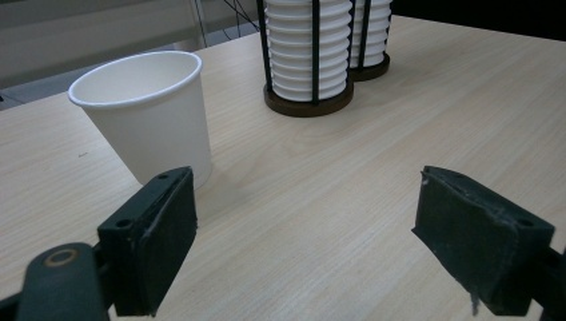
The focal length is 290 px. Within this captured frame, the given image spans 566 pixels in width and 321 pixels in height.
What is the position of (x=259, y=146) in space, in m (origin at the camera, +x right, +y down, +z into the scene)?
(-0.022, -0.014, 0.279)

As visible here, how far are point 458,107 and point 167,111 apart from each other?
0.289m

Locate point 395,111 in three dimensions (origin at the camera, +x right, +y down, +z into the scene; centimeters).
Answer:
(12.1, -5.3, 31.0)

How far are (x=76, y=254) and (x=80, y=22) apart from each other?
5.703ft

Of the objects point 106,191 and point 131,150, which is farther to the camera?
point 106,191

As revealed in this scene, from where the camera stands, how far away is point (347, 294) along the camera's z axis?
16.3 centimetres

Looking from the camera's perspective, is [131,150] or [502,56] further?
[502,56]

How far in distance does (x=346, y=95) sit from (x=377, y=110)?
37 mm

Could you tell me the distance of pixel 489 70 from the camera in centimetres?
37.1

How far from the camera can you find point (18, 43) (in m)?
1.293

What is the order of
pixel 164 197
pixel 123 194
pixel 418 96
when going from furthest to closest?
pixel 418 96, pixel 123 194, pixel 164 197

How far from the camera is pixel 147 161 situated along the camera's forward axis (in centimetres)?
20.4

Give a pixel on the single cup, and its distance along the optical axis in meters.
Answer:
[143,111], 0.174 meters

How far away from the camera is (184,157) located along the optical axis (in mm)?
213

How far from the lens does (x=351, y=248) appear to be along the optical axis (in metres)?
0.187

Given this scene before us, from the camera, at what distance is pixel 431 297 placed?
15.9cm

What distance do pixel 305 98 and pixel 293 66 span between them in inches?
1.40

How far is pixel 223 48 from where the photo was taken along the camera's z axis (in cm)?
51.7
